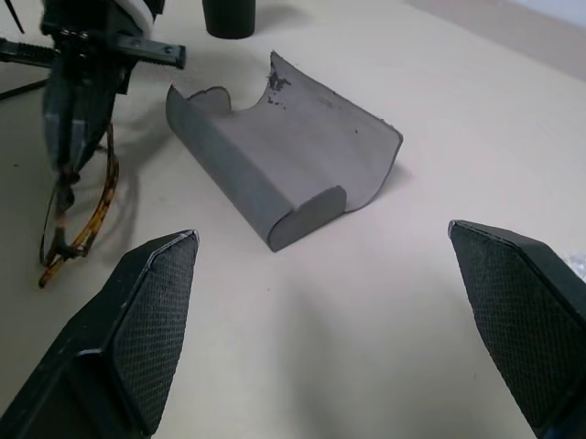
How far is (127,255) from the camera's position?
0.08 m

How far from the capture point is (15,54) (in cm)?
21.7

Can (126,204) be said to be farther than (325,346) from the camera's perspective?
Yes

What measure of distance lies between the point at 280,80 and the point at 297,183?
0.356 feet

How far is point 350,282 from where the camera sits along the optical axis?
202 millimetres

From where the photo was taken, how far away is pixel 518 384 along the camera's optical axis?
0.07 metres

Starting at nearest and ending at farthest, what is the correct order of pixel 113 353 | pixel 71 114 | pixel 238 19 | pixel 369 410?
pixel 113 353 < pixel 369 410 < pixel 71 114 < pixel 238 19

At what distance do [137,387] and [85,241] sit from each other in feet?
0.57

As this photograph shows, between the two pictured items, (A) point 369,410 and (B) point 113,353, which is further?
(A) point 369,410

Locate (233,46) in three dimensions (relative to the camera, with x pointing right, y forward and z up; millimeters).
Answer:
(-67, 426, 201)

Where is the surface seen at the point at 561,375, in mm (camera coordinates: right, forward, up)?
(46, 61, -27)

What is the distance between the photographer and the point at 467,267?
93mm

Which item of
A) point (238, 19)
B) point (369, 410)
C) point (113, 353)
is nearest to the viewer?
point (113, 353)

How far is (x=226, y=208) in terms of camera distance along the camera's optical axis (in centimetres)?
24.0

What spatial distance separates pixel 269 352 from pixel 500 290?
11.9 cm

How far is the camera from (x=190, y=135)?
0.26 meters

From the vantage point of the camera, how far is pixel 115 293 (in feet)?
0.21

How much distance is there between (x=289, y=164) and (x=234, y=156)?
5.1cm

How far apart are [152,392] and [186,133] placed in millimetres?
222

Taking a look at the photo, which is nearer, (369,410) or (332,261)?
(369,410)

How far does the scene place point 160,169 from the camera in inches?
10.38

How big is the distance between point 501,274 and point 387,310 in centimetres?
11.8

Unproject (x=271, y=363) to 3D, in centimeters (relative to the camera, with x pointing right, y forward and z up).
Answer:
(-0.9, 16.8, -6.9)
